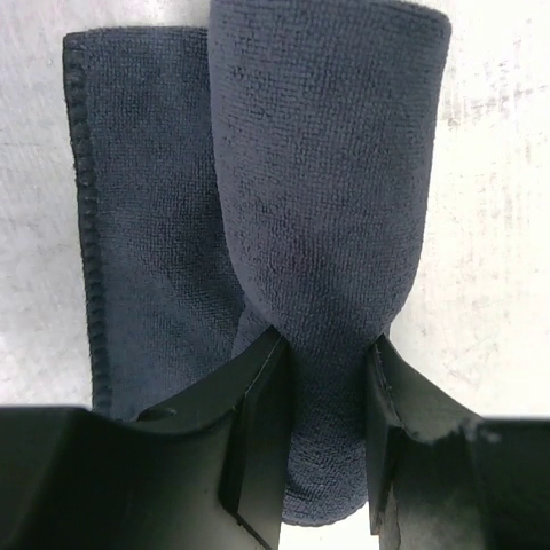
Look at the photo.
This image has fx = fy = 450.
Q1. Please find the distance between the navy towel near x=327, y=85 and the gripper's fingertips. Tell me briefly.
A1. Around 0.079 m, I'd say.

